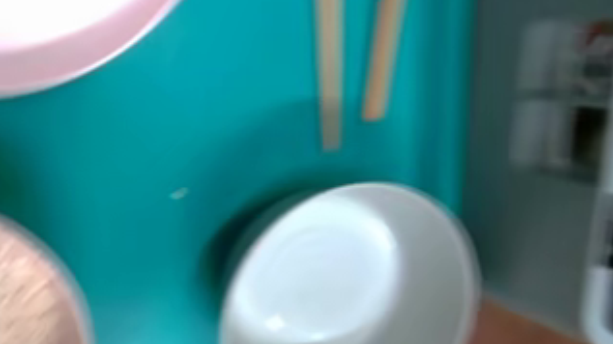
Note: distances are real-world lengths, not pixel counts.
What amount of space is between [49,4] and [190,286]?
135 millimetres

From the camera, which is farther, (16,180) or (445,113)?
(445,113)

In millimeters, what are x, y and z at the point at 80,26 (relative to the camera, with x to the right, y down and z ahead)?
(-89, -57, 247)

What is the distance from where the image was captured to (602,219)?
0.798 feet

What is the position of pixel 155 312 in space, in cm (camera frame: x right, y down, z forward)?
(-7.0, 6.5, 28.4)

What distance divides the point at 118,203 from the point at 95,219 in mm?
12

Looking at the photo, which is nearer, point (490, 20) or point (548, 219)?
point (548, 219)

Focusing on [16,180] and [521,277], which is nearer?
[16,180]

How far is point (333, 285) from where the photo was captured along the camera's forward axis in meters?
0.311

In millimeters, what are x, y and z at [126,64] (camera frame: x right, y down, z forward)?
(-75, -44, 261)

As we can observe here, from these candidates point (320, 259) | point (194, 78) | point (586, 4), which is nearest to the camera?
point (586, 4)

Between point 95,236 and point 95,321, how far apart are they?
0.040 meters

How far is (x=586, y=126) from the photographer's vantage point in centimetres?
26.5

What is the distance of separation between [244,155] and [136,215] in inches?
2.19

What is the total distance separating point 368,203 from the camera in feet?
0.958

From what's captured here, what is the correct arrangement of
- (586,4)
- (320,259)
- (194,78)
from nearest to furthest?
(586,4), (194,78), (320,259)

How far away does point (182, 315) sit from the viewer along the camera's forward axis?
0.951 feet

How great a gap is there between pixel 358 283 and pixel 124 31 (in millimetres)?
163

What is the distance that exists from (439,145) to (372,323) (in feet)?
0.315

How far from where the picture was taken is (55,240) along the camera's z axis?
10.30 inches

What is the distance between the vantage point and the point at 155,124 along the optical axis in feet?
0.883

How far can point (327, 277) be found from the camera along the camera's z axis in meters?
0.308

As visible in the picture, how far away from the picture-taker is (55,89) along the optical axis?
252mm
